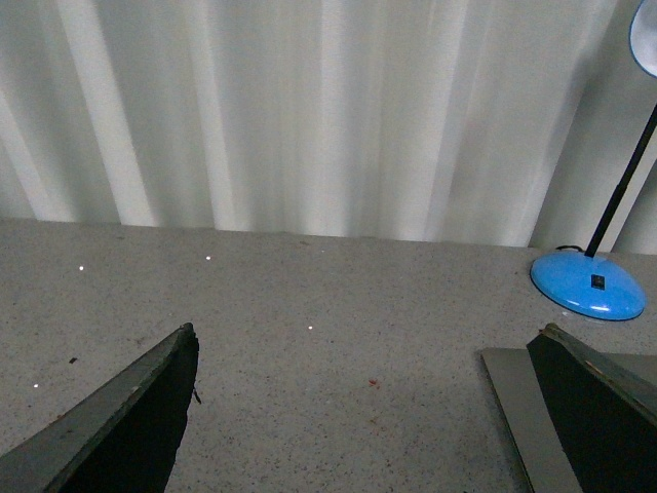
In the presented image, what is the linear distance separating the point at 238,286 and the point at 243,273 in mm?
29

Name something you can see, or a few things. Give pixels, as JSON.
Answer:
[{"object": "laptop", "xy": [525, 421]}]

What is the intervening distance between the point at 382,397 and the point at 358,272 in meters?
0.207

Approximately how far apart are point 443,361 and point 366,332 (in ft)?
0.286

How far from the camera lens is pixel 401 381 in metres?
0.402

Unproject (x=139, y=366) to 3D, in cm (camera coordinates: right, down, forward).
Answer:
(-3.7, 2.2, 7.9)

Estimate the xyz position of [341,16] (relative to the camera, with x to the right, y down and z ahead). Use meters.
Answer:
(0.015, -0.274, 0.473)

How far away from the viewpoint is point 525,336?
0.465m

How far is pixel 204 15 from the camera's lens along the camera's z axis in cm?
47.9

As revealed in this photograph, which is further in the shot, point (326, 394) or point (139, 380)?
point (326, 394)

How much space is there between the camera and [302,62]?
0.509m

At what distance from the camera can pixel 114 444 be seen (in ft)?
0.215

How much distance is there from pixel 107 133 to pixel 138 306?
263 mm

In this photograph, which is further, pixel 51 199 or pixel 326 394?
pixel 51 199

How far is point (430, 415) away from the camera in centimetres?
37.0

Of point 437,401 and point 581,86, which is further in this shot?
point 581,86

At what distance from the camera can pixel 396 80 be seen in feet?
1.727

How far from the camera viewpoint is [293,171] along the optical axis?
0.599 metres
